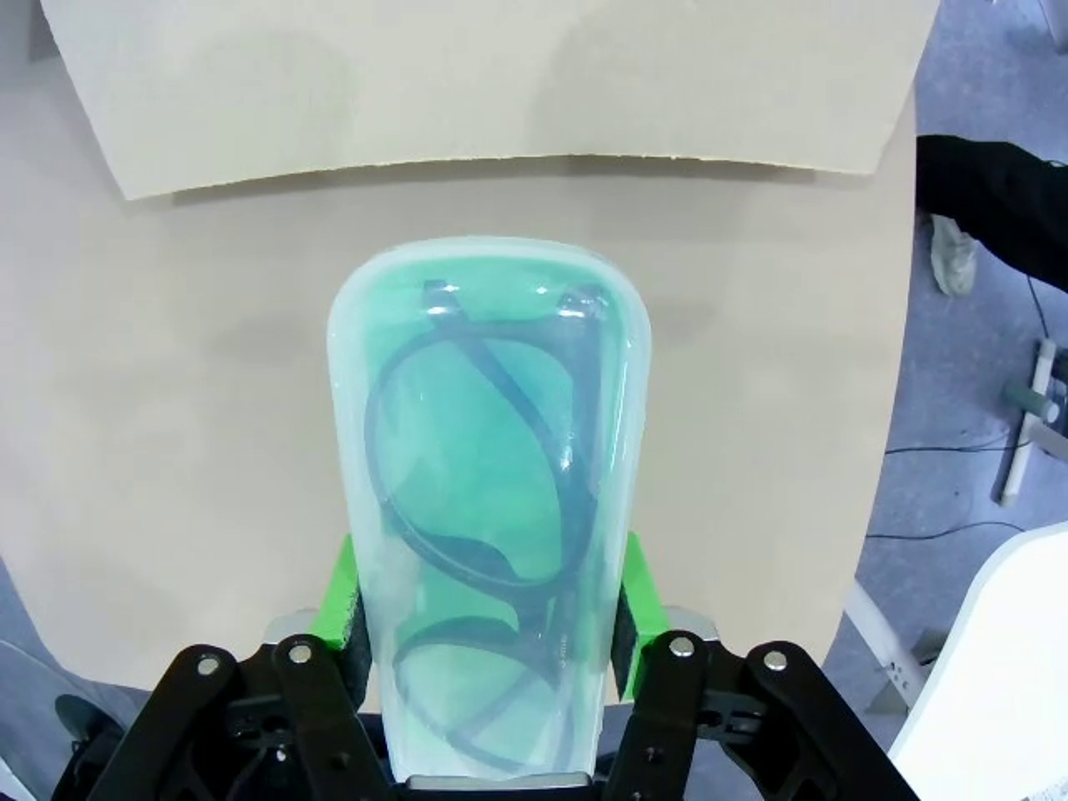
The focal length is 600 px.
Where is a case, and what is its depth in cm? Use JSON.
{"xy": [483, 384], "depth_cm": 10.7}
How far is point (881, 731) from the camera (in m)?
1.772
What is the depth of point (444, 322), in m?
0.105
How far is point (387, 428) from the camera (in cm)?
10.9
